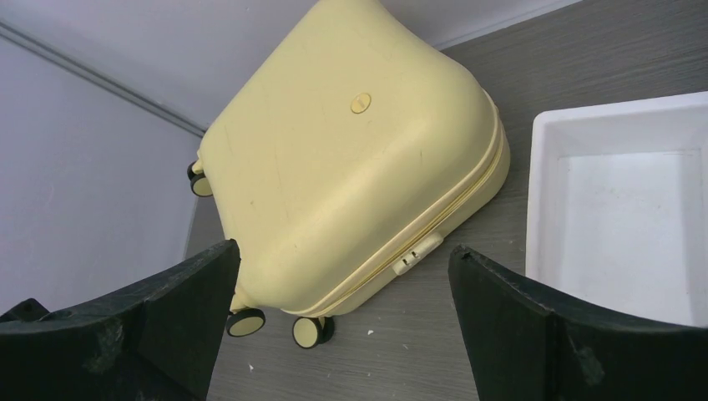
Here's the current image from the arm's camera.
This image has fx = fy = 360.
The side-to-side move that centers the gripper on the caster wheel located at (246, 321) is 135 mm to the left.
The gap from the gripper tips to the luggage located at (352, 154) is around 265 mm.
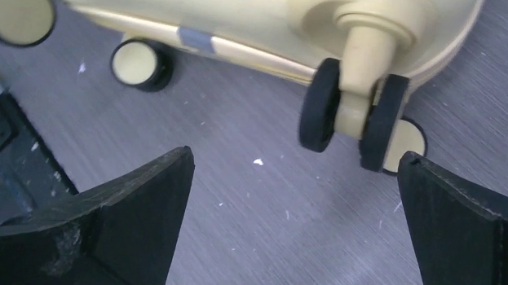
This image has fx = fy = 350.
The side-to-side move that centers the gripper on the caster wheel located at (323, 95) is 15 mm to the right.
